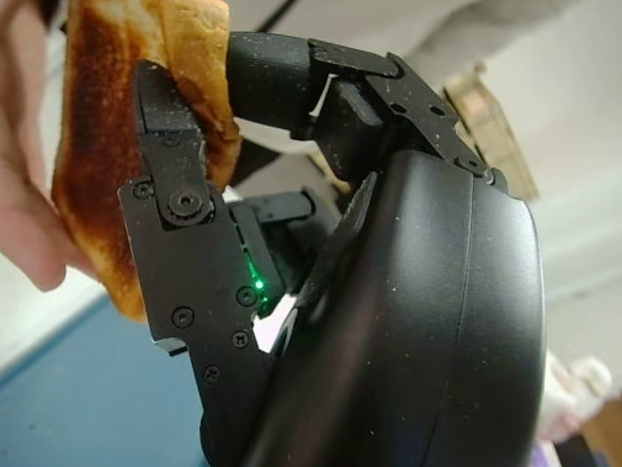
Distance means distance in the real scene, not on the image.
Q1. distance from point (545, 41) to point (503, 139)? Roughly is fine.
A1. 68 cm

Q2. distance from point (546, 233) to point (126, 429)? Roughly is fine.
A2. 390 cm

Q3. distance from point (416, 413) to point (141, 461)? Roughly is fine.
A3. 30 cm

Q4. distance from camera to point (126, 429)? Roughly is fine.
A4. 27 cm

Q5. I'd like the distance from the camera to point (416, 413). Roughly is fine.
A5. 5 cm

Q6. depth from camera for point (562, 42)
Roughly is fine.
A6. 264 cm

